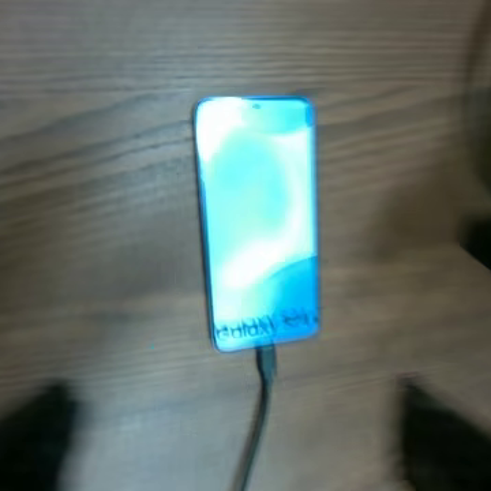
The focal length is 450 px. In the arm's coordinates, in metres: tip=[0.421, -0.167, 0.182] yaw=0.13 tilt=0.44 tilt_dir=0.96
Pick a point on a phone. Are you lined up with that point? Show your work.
Phone: pixel (255, 130)
Going straight down, the gripper lands at: (148, 260)
Gap right in the picture ≈ 0.065 m
Gap up in the picture ≈ 0.079 m
Picture right, in the arm's axes = (cos(yaw), sin(yaw)) = (cos(0.13), sin(0.13)) = (0.992, 0.130)
Picture up, in the arm's axes = (-sin(yaw), cos(yaw)) = (-0.130, 0.992)
Move = gap right × picture right + gap up × picture up = 0.065 × (0.992, 0.130) + 0.079 × (-0.130, 0.992) = (0.054, 0.087) m
Goal = tip + move = (0.421, -0.167) + (0.054, 0.087) = (0.475, -0.080) m
Length of the move = √(0.054² + 0.087²) = 0.102 m
Lined up (within 0.02 m)? 0.102 ≥ 0.02, so no
